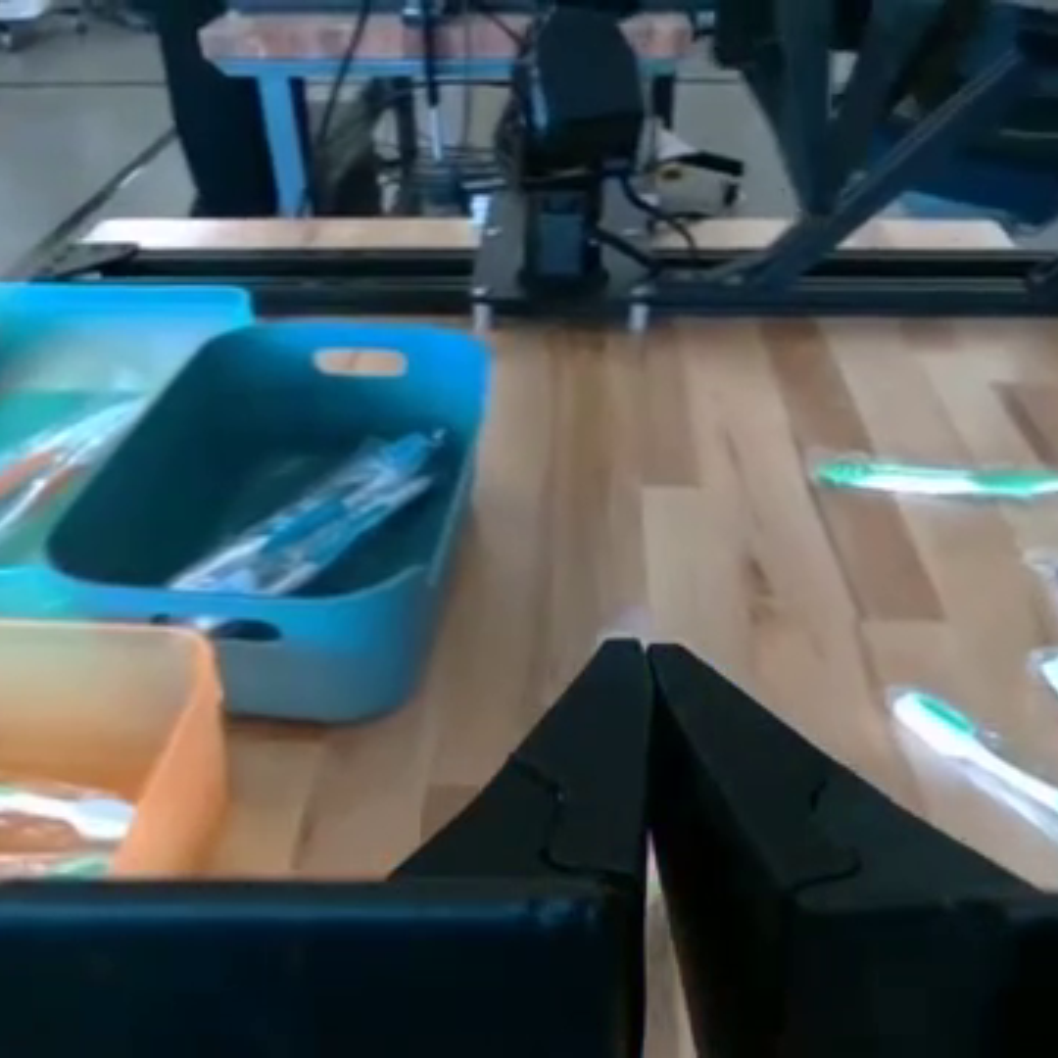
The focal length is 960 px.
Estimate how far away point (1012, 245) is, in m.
0.708
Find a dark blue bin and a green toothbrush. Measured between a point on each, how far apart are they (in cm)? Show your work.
Dark blue bin: pixel (265, 412), depth: about 50.1 cm
Green toothbrush: pixel (847, 471), depth: about 51.3 cm
Difference in the image plane: about 31.2 cm
Depth difference = 51.3 - 50.1 = 1.2 cm
Distance = sqrt(difference in the image plane^2 + depth difference^2) = sqrt(31.2^2 + 1.2^2) = 31.2 cm
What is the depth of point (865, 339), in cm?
63.5
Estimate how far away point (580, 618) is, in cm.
42.7
